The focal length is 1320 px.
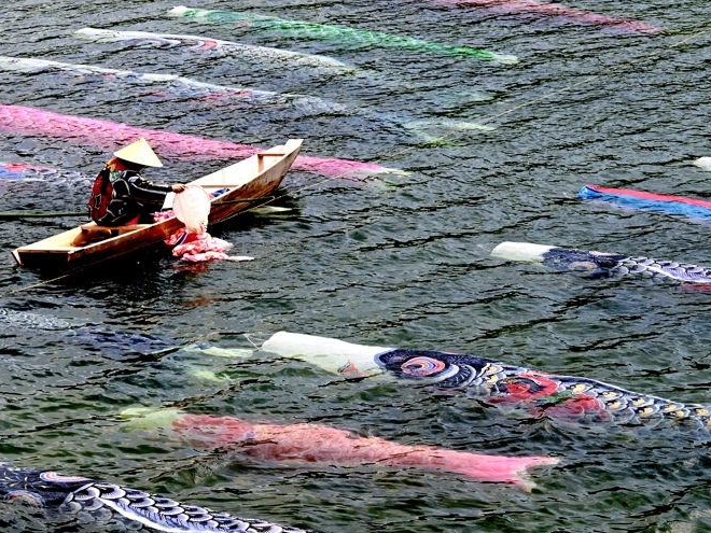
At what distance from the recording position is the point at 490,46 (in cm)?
3471

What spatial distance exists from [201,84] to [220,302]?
39.1 ft

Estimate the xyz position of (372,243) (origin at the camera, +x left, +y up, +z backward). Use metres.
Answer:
(-0.31, 0.42, -24.67)

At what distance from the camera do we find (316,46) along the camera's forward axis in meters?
35.5

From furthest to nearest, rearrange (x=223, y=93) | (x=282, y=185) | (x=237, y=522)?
(x=223, y=93)
(x=282, y=185)
(x=237, y=522)

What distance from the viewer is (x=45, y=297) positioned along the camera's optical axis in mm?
22821

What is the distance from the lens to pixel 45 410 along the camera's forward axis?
19424 millimetres

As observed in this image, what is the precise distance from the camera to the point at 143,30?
37357 millimetres

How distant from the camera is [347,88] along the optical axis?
107ft

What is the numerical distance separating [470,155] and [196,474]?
41.6 feet

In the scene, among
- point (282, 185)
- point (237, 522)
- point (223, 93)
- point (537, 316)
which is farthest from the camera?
point (223, 93)

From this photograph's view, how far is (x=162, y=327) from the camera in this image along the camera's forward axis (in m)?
21.7

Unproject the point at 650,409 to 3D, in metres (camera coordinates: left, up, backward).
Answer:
(-4.16, -2.02, -18.65)

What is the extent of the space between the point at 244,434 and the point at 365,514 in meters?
2.58

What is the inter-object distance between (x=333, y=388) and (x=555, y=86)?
47.3ft

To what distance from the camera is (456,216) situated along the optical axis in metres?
25.6

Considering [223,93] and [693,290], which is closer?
[693,290]

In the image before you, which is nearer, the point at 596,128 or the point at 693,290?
the point at 693,290

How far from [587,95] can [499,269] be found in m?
9.26

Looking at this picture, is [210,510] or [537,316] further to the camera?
[537,316]

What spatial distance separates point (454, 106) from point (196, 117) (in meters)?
6.11

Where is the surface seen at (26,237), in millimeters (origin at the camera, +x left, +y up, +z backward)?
(6292, 556, -25146)

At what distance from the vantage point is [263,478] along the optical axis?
17.6 meters
